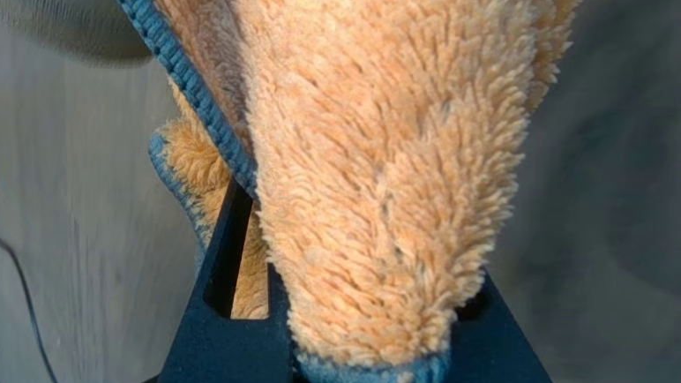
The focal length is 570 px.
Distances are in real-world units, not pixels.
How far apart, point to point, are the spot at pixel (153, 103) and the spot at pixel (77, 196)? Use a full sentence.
The distance from the spot at pixel (153, 103) to the spot at pixel (77, 196) is 203 mm.
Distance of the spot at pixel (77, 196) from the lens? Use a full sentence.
In camera coordinates, the spot at pixel (77, 196) has a depth of 548 mm.
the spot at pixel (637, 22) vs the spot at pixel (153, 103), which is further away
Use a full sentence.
Comparing how far the spot at pixel (637, 22) and the spot at pixel (153, 103) are from the camera, the farther is the spot at pixel (153, 103).
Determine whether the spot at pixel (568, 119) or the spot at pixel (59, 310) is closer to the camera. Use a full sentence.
Depth-wise, of the spot at pixel (568, 119) and the spot at pixel (59, 310), the nearer is the spot at pixel (568, 119).
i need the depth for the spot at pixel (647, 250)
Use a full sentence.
Relative to the camera, the spot at pixel (647, 250) sits at a depth of 208 mm.
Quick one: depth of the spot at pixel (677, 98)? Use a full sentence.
Measured from the camera, the spot at pixel (677, 98) is 188 mm away.
